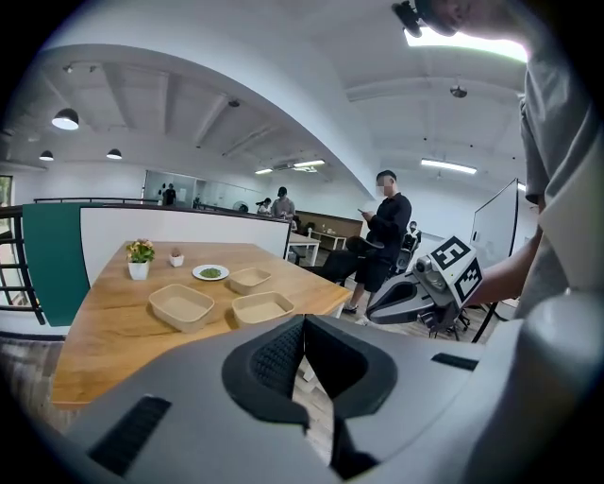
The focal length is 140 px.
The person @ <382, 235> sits 1.24 m from the camera.
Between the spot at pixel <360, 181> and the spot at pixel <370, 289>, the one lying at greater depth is the spot at pixel <360, 181>.
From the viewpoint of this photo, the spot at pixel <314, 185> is 5.51 m away.
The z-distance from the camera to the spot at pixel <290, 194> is 6.20 m.
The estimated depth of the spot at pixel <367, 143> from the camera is 2.81 m.
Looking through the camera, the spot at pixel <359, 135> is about 2.45 m away.
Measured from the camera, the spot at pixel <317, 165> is 4.58 m away.
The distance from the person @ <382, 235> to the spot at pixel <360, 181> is 2.23 m.
